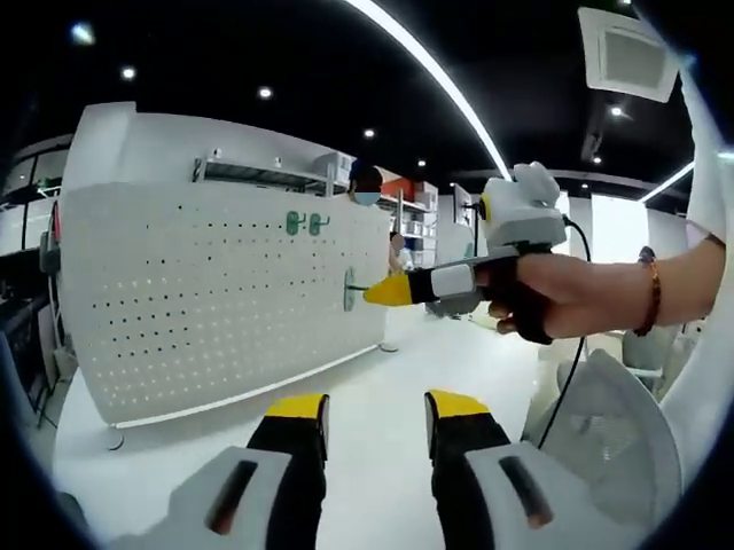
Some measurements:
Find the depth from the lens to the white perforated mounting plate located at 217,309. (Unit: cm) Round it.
33 cm.
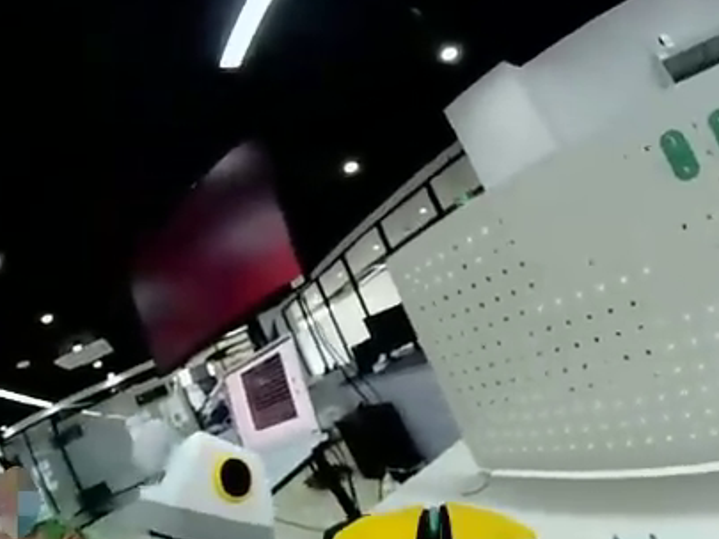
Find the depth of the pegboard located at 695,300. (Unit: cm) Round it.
23 cm.
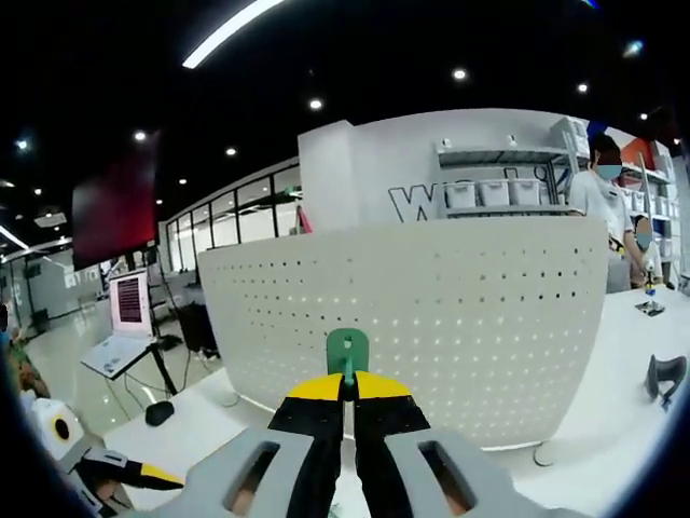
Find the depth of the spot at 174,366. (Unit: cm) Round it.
182 cm.
